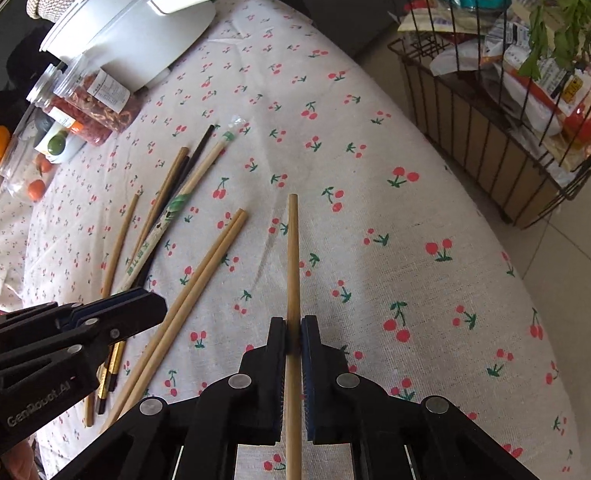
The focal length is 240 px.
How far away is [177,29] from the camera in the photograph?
26.6cm

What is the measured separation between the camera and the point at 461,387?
0.100 metres

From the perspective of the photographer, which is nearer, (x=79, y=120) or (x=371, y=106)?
(x=371, y=106)

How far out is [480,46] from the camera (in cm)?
17.8

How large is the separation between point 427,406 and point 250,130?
0.210 m

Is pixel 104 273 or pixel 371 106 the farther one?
pixel 104 273

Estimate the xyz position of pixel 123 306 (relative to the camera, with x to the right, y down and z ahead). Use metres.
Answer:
(-0.090, 0.034, 0.127)

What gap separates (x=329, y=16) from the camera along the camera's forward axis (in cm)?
44.9

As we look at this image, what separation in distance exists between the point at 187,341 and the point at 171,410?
0.110 meters

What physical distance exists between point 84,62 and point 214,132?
0.702 ft

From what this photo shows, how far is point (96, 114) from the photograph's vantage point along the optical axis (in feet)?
0.887

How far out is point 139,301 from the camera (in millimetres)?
136

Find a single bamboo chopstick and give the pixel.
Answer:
(293, 257)

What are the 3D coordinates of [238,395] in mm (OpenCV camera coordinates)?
(-16, 44, 70)

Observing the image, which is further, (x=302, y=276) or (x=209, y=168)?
(x=209, y=168)

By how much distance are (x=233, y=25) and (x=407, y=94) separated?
0.923 feet

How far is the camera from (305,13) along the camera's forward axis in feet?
1.358

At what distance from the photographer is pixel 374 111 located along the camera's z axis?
0.554ft
